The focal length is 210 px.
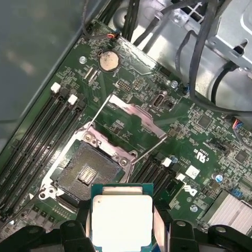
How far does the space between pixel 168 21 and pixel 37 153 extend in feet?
0.683

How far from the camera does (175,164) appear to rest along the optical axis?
21.8cm

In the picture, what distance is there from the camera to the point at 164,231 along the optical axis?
11.2 centimetres

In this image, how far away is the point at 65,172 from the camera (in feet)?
0.726

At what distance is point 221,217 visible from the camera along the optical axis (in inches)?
9.19

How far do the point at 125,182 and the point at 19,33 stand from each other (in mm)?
172

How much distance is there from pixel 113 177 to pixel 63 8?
0.166 m

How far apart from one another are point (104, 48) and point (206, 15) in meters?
0.104

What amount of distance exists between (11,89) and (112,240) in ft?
0.449

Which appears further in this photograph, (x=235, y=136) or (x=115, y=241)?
(x=235, y=136)

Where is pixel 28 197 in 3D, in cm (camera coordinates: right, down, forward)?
(-10.8, 8.0, 22.2)

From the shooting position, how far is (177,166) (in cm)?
21.9

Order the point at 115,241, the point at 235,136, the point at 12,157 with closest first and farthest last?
the point at 115,241, the point at 12,157, the point at 235,136

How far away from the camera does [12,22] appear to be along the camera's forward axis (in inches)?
4.33

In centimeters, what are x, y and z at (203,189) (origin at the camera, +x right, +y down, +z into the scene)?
(8.7, 7.2, 24.1)

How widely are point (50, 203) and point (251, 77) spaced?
0.905 ft

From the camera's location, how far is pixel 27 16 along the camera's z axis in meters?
0.119

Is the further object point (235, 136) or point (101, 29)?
point (235, 136)

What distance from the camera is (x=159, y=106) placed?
0.231 metres

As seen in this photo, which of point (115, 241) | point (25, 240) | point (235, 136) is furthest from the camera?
point (235, 136)

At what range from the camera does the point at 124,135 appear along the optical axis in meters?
0.229

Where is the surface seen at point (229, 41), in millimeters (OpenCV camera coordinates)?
(72, -58, 149)
